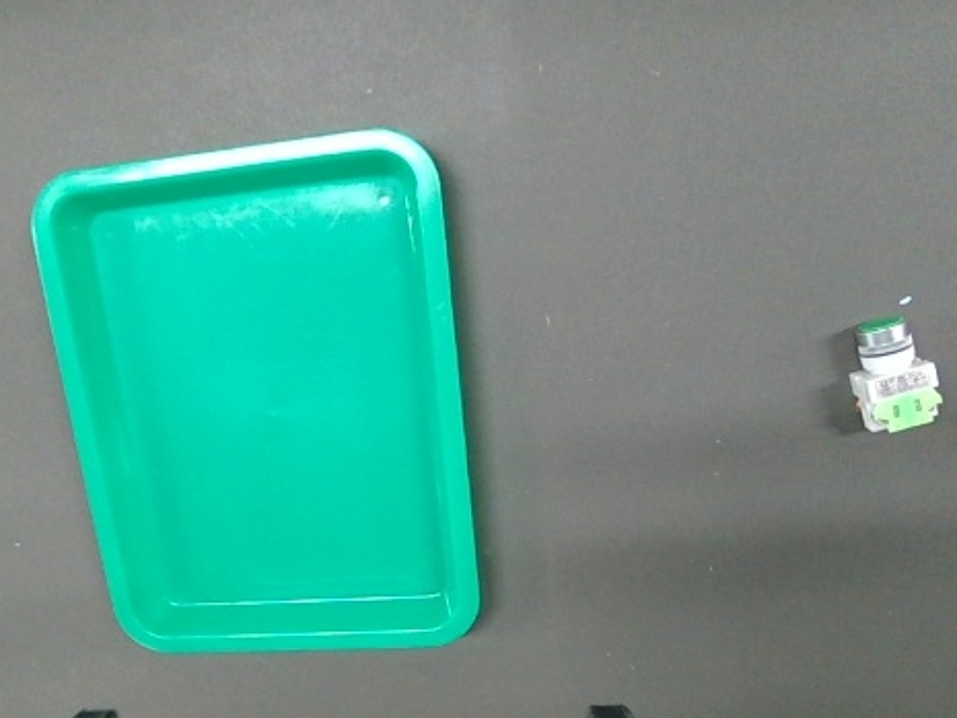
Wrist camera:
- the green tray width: 26.4cm
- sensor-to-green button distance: 45.3cm
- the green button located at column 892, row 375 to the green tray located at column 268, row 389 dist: 38.1cm
